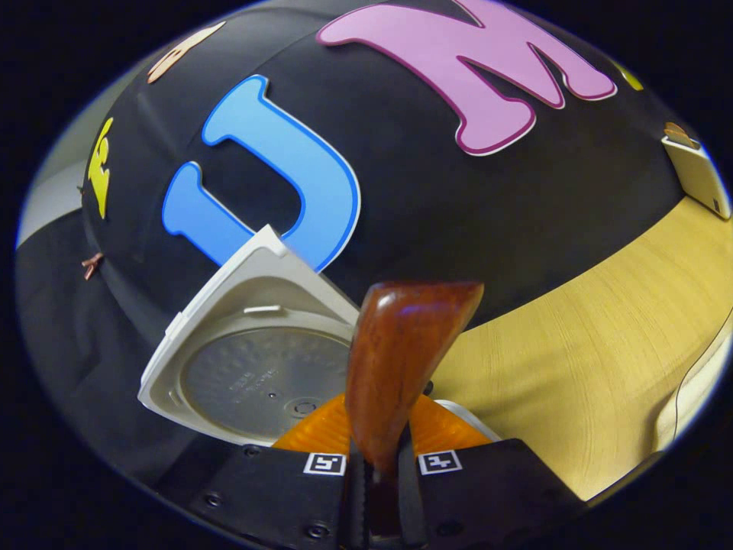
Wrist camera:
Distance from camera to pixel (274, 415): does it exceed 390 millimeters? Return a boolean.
false
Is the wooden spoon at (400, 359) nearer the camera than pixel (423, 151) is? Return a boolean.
true
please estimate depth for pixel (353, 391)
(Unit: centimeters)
~7.2 centimeters
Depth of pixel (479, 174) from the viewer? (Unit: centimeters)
~24.8 centimeters
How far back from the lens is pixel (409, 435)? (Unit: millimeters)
~80 millimeters
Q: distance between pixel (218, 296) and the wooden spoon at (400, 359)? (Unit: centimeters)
~11.8 centimeters
